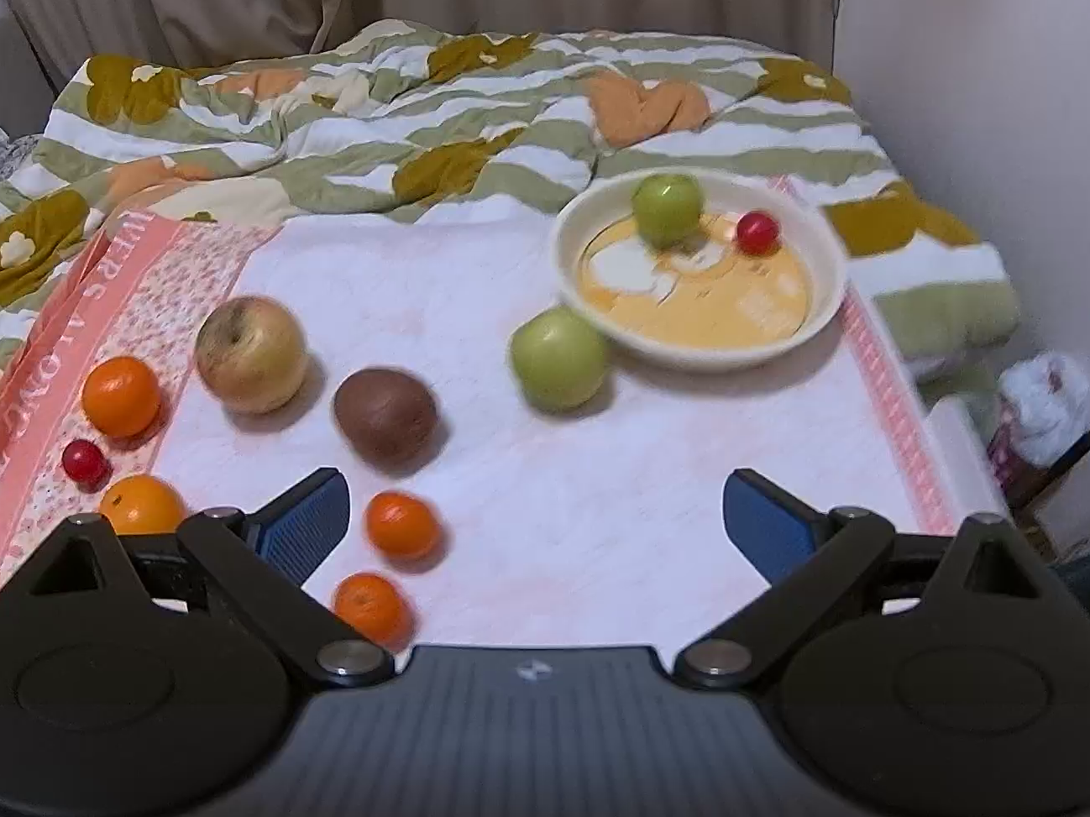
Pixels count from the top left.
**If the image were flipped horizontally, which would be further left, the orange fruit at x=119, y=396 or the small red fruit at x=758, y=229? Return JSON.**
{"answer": "the small red fruit"}

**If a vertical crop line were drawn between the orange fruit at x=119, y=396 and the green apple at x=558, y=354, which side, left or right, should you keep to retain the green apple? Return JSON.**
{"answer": "right"}

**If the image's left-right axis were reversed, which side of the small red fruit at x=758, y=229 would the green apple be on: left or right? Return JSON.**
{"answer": "right"}

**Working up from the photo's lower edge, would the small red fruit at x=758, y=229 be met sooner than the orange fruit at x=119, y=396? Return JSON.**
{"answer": "no"}

